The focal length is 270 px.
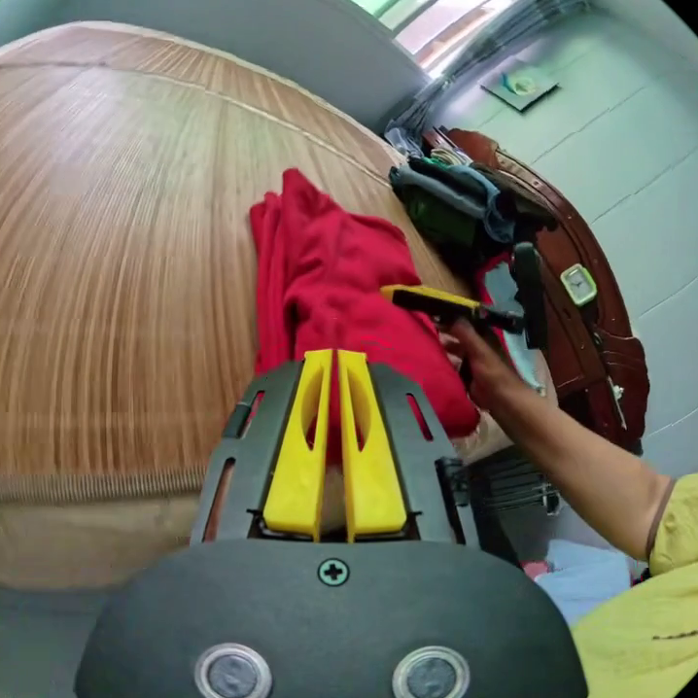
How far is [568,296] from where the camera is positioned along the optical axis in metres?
1.16

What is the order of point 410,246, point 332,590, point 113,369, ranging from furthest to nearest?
point 410,246 > point 113,369 > point 332,590

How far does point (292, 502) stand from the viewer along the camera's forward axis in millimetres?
63

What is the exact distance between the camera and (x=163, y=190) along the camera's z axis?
263 mm

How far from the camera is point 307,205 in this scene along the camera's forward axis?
337mm

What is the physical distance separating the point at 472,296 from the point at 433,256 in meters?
0.26

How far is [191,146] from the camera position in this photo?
1.090 feet

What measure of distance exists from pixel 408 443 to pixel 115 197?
369 millimetres

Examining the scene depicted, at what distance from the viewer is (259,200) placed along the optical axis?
382mm

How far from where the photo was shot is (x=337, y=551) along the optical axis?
0.158ft

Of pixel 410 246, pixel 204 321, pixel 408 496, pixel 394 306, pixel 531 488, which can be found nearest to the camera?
pixel 408 496

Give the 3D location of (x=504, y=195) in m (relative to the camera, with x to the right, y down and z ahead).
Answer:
(0.579, -0.565, 0.842)

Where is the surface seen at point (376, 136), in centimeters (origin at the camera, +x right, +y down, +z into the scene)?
(19.7, -136.5, 146.9)

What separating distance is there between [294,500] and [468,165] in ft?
4.39

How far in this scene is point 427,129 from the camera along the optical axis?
6.341 ft

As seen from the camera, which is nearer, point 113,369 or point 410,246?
point 113,369

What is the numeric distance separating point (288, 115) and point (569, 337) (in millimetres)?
1512

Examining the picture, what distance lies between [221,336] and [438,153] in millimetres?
1567

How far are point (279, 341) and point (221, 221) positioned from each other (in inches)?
7.75

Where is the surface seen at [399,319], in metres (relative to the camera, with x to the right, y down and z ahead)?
(0.062, -0.036, 0.334)

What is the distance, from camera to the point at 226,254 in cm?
29.0

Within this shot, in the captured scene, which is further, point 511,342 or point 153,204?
point 511,342

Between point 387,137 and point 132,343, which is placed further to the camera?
point 387,137
